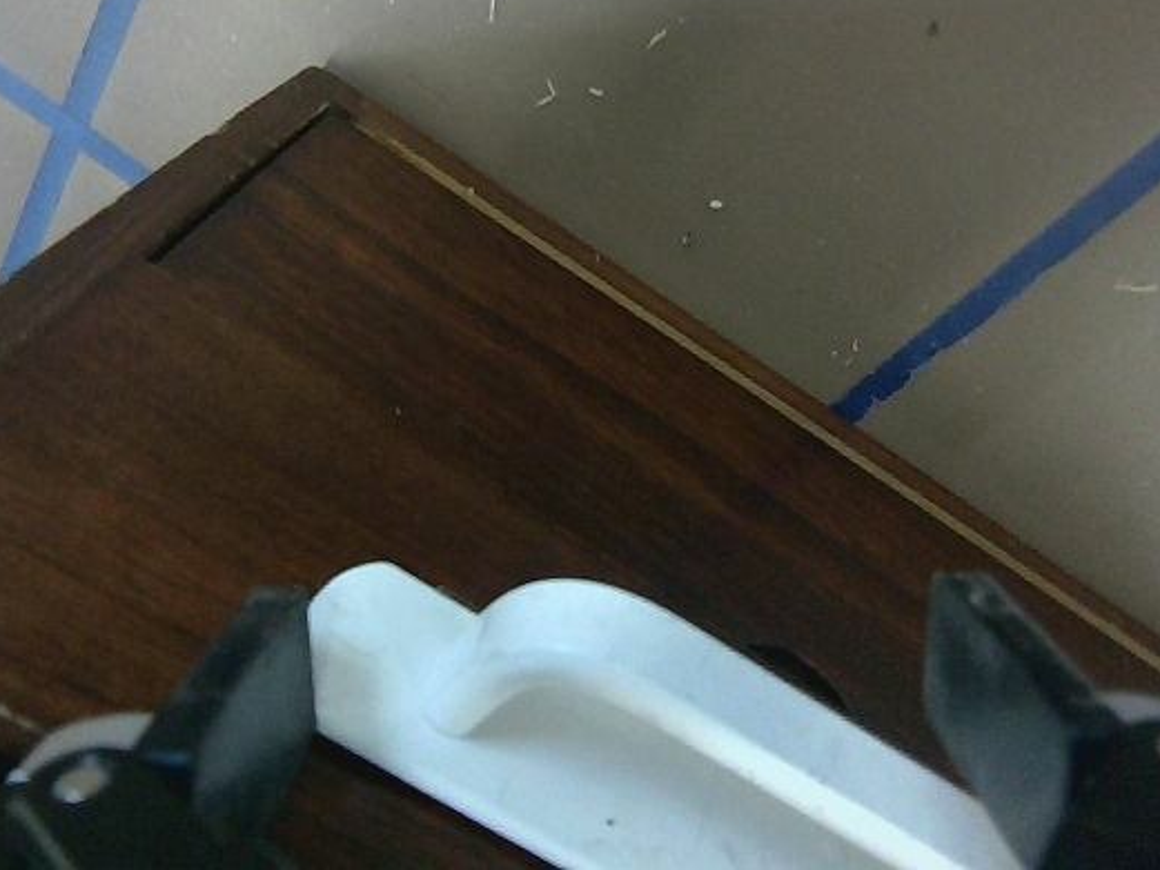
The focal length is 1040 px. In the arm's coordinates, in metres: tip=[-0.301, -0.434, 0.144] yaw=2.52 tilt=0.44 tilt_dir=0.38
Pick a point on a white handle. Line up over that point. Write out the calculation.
White handle: at (660, 715)
Spot straight below the gripper: (618, 586)
Offset right in the picture ≈ 0.010 m
Offset up in the picture ≈ -0.003 m
Picture right, in the arm's axes = (cos(yaw), sin(yaw)) = (cos(2.52), sin(2.52)) = (-0.813, 0.582)
Picture up, in the arm's axes = (-sin(yaw), cos(yaw)) = (-0.582, -0.813)
Move = offset right × picture right + offset up × picture up = 0.010 × (-0.813, 0.582) + (-0.003) × (-0.582, -0.813) = (-0.006, 0.008) m
Target = tip + move = (-0.301, -0.434) + (-0.006, 0.008) = (-0.307, -0.426) m
Length of the move = √((-0.006)² + 0.008²) = 0.010 m
Lined up before the move (within 0.02 m)? 0.010 < 0.02, so yes
